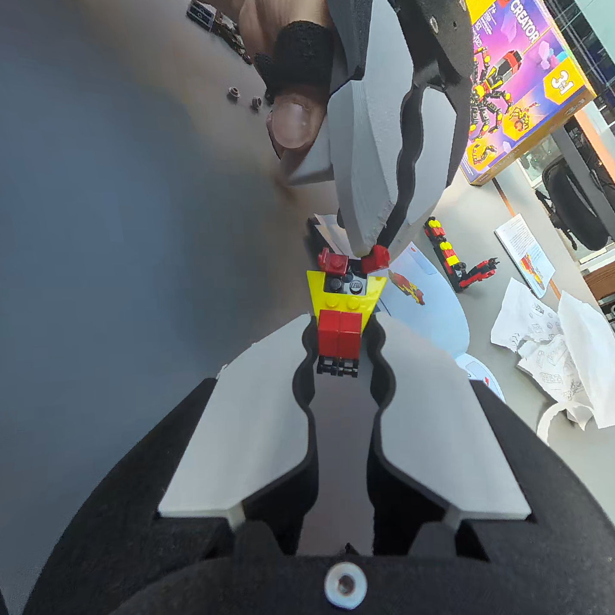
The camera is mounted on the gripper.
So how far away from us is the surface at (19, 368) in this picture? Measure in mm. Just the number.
133

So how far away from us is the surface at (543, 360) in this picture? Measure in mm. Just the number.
310

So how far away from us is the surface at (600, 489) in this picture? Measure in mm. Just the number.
302

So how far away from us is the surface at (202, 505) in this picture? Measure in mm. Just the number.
62

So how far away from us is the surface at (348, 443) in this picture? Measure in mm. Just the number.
183

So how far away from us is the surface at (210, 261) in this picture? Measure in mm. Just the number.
194

